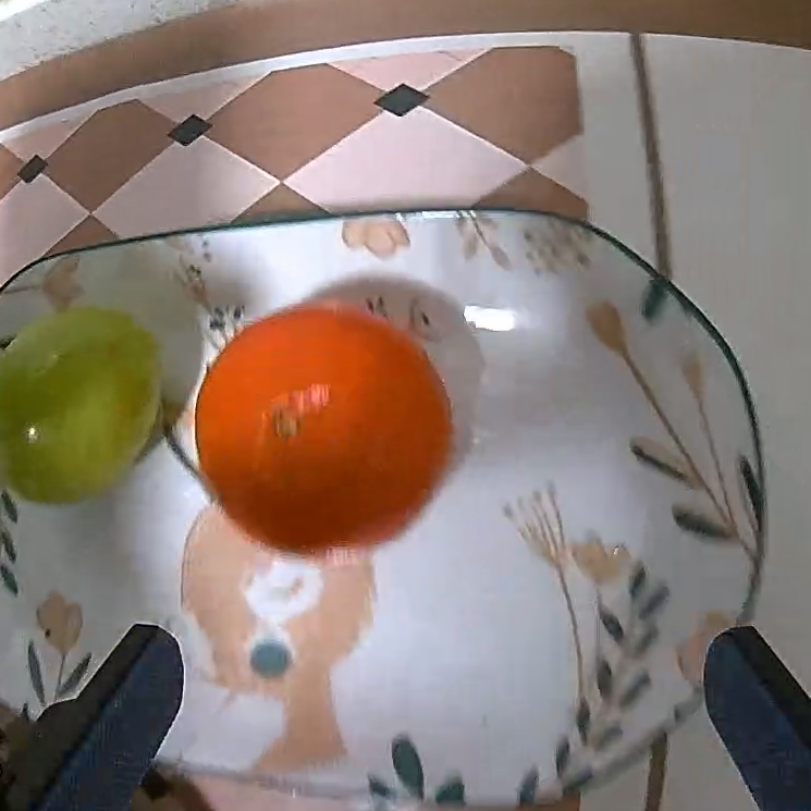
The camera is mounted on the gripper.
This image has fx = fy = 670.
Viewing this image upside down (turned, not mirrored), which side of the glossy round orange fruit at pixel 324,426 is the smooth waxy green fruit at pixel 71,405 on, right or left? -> Right.
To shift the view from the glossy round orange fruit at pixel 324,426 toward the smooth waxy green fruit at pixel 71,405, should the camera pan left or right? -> Left.
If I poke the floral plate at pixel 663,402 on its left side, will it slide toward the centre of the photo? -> No.
